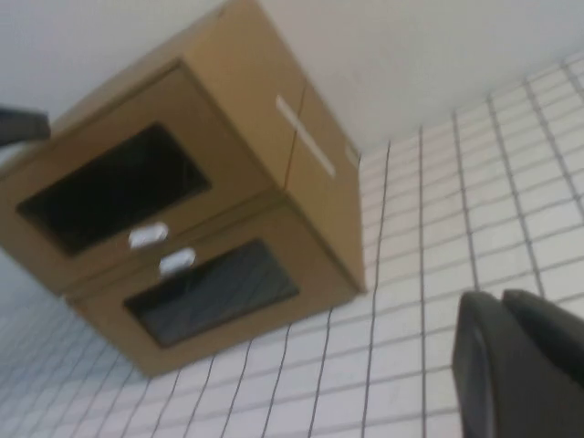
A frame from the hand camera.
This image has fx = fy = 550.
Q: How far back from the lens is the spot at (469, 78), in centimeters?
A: Somewhere near 70.5 centimeters.
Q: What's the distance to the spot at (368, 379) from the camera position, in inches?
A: It's 17.2 inches away.
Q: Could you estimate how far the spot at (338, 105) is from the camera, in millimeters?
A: It's 749 millimeters away.
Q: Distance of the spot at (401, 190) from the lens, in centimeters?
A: Roughly 64.0 centimeters.
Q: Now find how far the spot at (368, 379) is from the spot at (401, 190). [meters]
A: approx 0.269 meters
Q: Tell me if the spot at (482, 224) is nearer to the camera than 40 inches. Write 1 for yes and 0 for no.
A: 1
